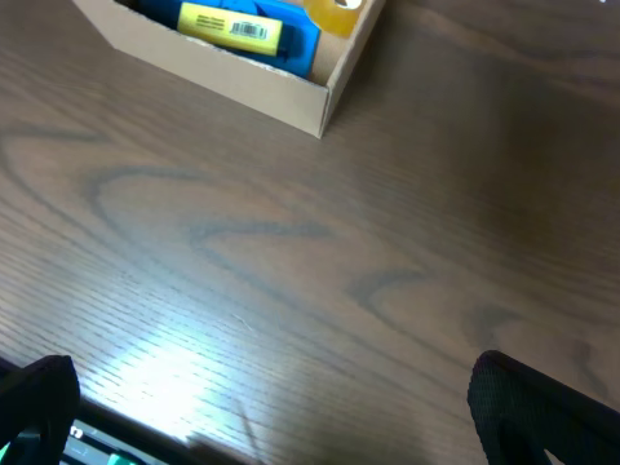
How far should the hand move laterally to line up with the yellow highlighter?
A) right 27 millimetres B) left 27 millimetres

B

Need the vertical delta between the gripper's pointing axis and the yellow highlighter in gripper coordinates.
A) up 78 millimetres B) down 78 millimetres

A

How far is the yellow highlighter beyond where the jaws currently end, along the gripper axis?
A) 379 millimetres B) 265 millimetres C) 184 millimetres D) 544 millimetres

B

